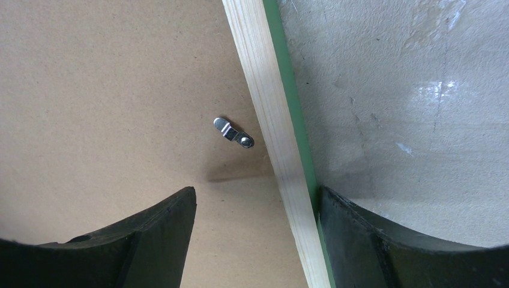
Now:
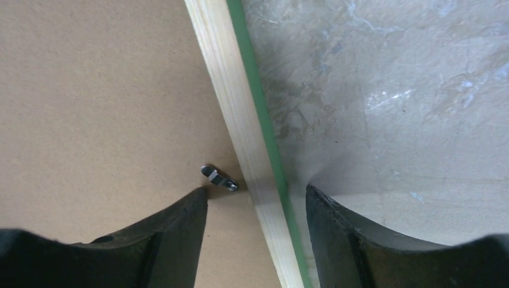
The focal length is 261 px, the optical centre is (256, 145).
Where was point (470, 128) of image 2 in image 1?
[460, 56]
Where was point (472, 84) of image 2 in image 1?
out of view
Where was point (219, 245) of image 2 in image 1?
[205, 206]
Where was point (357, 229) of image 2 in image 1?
on the gripper
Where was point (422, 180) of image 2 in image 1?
[409, 127]
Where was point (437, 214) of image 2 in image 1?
[431, 171]
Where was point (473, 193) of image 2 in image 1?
[472, 143]
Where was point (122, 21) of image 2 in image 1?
out of view
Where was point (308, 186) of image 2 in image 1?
on the gripper
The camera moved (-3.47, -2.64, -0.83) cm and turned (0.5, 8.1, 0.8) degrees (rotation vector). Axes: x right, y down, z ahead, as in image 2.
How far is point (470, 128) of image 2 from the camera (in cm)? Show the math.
Match in image 1: (460, 56)
Lens distortion: too large to triangulate
Depth by eye ≈ 11.6 cm
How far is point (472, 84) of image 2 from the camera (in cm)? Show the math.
Match in image 1: out of view, so can't triangulate
Depth by eye ≈ 10.7 cm
